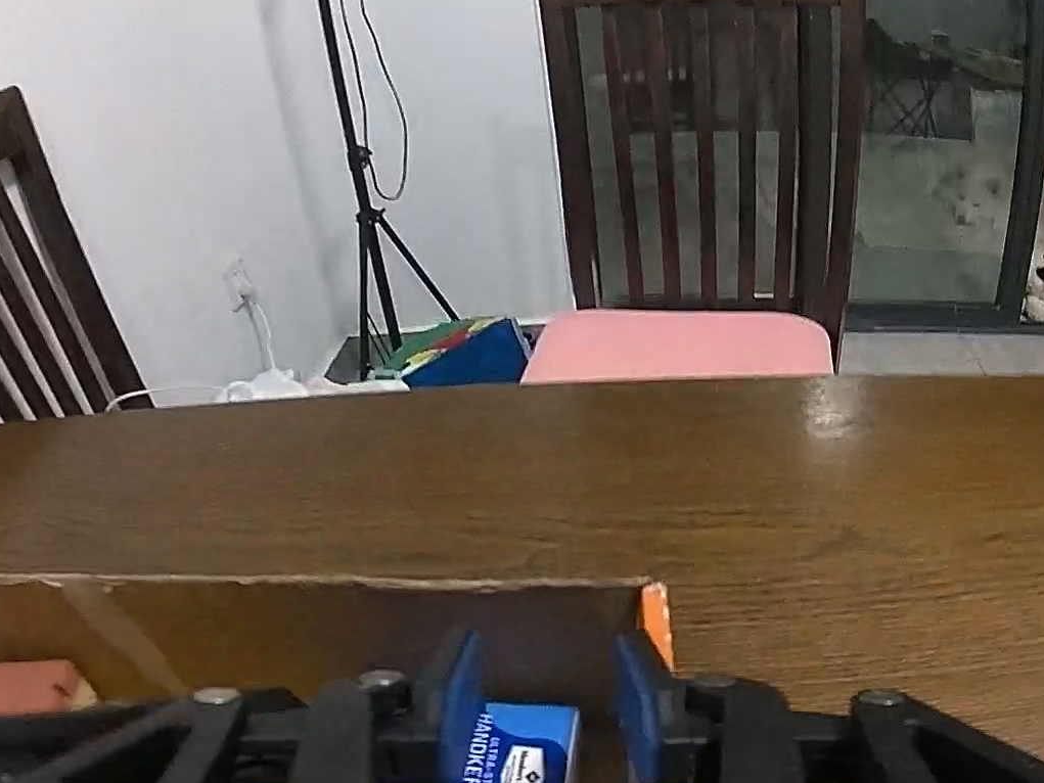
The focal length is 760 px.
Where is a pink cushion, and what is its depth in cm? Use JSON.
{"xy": [584, 346], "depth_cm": 92.7}
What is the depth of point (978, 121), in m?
1.495
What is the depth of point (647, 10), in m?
0.819
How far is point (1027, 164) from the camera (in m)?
1.467
